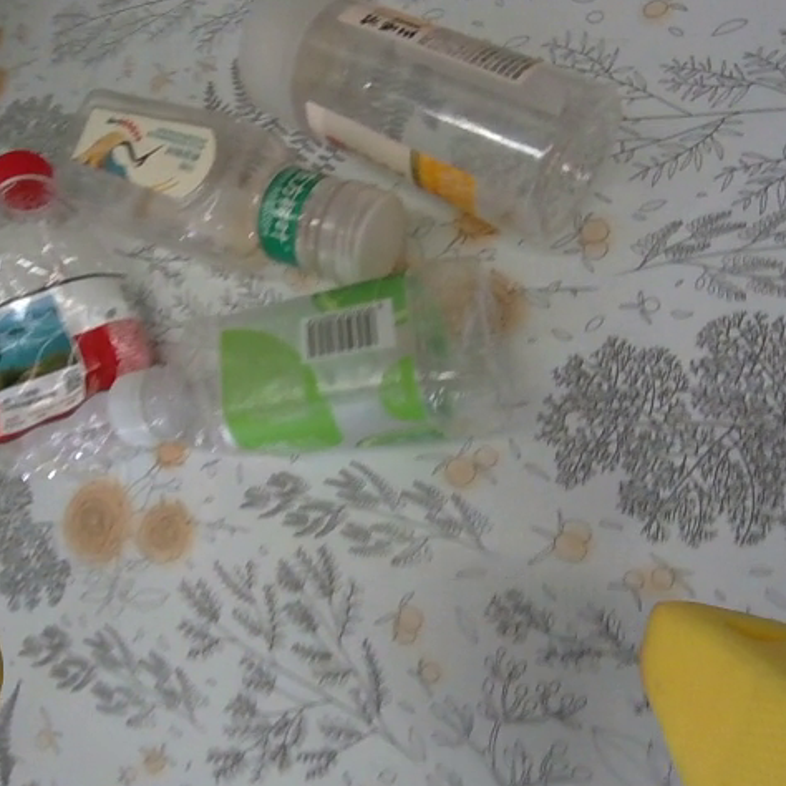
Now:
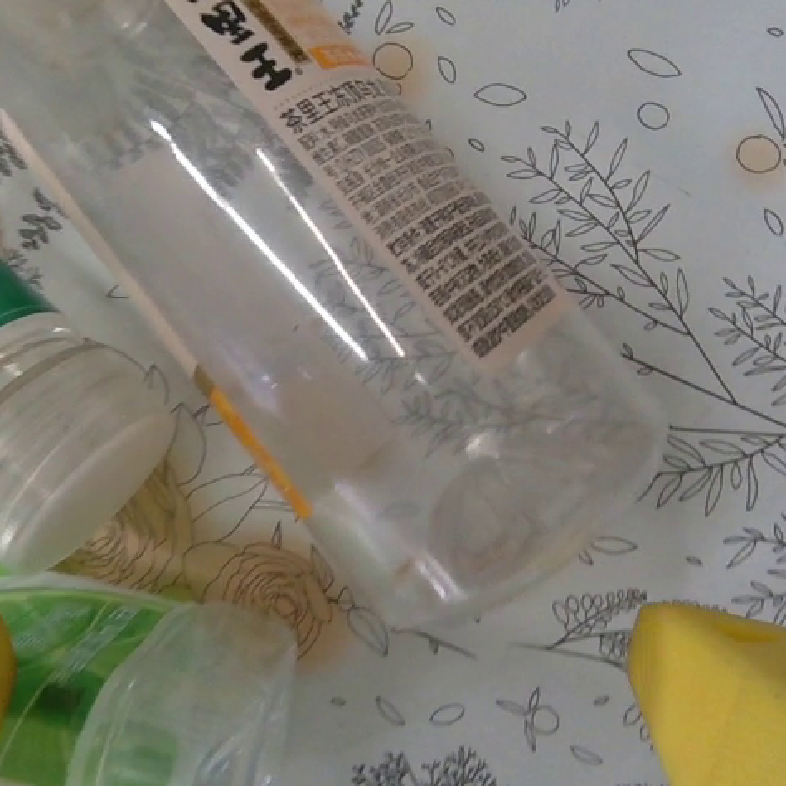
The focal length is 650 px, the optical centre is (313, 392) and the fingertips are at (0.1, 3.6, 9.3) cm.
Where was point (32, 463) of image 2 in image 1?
[346, 227]
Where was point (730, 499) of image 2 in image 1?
[708, 158]
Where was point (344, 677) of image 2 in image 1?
[530, 326]
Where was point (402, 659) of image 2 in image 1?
[558, 306]
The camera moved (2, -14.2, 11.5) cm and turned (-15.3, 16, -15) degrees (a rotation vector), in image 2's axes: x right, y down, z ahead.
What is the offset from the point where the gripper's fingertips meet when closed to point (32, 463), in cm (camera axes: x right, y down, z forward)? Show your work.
Same point in image 1: (346, 227)
Lens distortion: small
Without the rotation = (346, 227) rotated by (15.3, -16, 15) degrees = (229, 11)
Disparity in y = 11 - 463 = -452 px
Pixels from centre = 11 - 392 = -381 px
Depth = (focal length * move down - pixels from centre * move ahead) / disparity = (650 * (-14.2) - (-381) * 11.5) / (-452) = (-9230 - (-4381.5)) / (-452) = -4848.5 / (-452) = 10.7 cm
Right of the camera = (x - centre x) * depth / focal length = (32 - 313) * 10.7 / 650 = -4.6 cm
Down from the camera = (y - centre y) * depth / focal length = (463 - 392) * 10.7 / 650 = 1.2 cm
Offset = (right, down, depth) - fingertips = (-4.6, 1.2, 10.7) - (0.1, 3.6, 9.3) = (-4.7, -2.4, 1.4) cm
Would the fingertips close on that exact spot? no
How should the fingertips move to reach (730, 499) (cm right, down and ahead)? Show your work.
Same point in image 1: (708, 158)
Lens distortion: small
Without the rotation = (708, 158) rotated by (15.3, -16, 15) degrees = (586, 78)
Disparity in y = 78 - 499 = -421 px
Pixels from centre = 78 - 392 = -314 px
Depth = (focal length * move down - pixels from centre * move ahead) / disparity = (650 * (-14.2) - (-314) * 11.5) / (-421) = (-9230 - (-3611)) / (-421) = -5619 / (-421) = 13.3 cm
Right of the camera ~ 8.7 cm
Down from the camera ~ 2.2 cm
Offset = (right, down, depth) - fingertips = (8.7, 2.2, 13.3) - (0.1, 3.6, 9.3) = (8.6, -1.4, 4.0) cm
Would the fingertips close on that exact spot? no
